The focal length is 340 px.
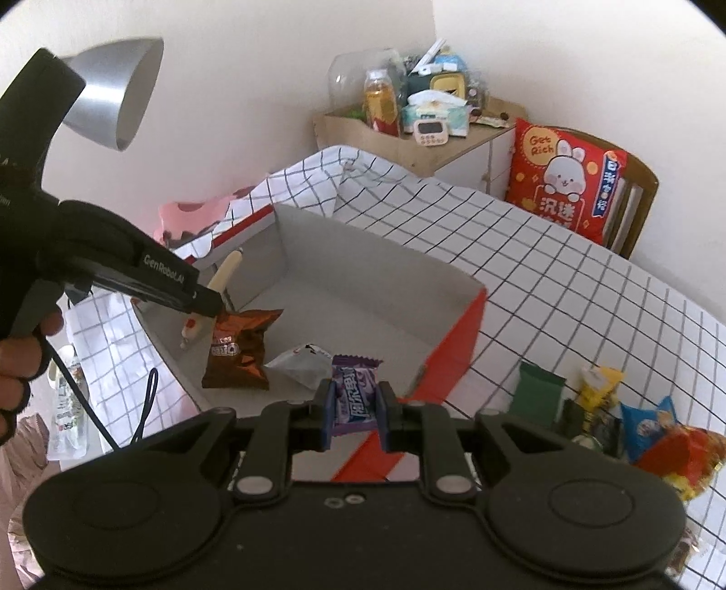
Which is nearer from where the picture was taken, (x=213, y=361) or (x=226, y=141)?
(x=213, y=361)

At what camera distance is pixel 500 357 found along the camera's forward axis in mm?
328

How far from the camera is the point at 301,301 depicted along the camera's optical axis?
0.413 meters

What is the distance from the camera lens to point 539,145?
0.781 metres

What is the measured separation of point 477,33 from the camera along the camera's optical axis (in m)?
0.768

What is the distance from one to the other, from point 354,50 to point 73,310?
86.0 centimetres

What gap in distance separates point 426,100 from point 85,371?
0.874 metres

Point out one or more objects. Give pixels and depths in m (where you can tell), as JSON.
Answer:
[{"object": "box", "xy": [458, 313]}, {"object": "purple candy", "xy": [355, 395], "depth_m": 0.129}]

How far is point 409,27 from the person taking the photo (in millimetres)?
760

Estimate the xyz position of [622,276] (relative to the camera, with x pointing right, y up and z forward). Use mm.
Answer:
(388, 49, 379)

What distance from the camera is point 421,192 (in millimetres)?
569

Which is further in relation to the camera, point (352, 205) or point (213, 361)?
point (352, 205)

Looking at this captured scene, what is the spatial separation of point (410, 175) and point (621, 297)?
0.447m

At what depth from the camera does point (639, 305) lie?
34.0cm

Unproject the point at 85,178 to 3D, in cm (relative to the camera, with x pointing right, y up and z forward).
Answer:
(-50.1, 24.3, 43.6)

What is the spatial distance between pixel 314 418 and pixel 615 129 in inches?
43.76

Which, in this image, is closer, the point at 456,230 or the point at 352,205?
the point at 456,230

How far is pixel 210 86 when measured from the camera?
0.524 meters
